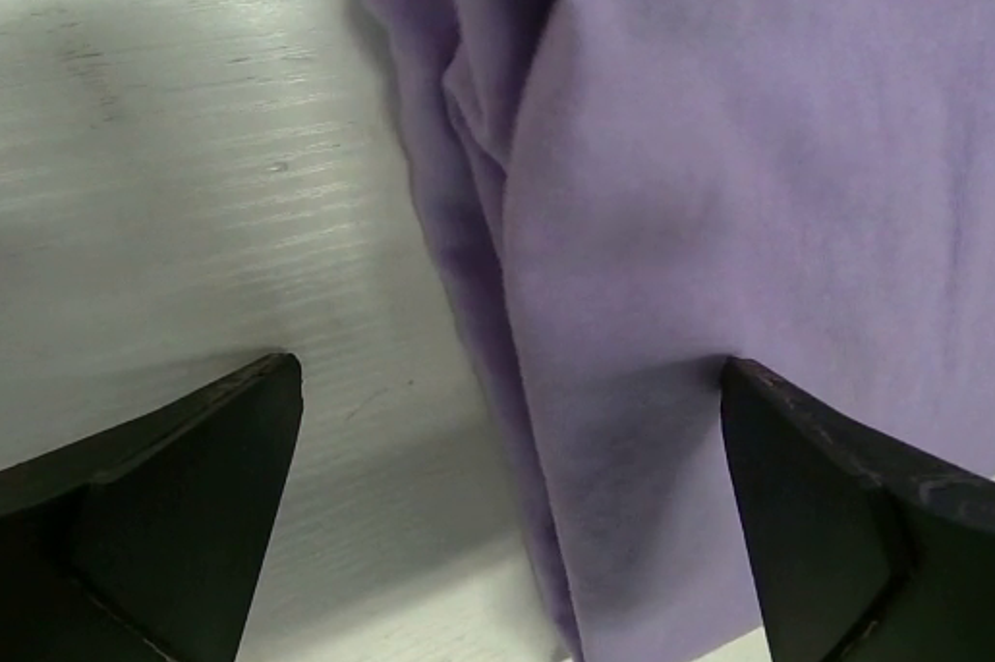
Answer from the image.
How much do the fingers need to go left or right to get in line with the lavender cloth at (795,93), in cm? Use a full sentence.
With respect to the gripper tips, the lateral displacement of the lavender cloth at (795,93) is 5.8 centimeters right.
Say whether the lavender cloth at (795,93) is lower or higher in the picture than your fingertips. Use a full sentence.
In the picture, the lavender cloth at (795,93) appears higher than the fingertips.
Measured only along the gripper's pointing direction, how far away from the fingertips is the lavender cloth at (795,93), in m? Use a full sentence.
Counting only the direction the gripper points, the lavender cloth at (795,93) is ahead of the jaw tips by 0.048 meters.
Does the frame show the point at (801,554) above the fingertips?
No.
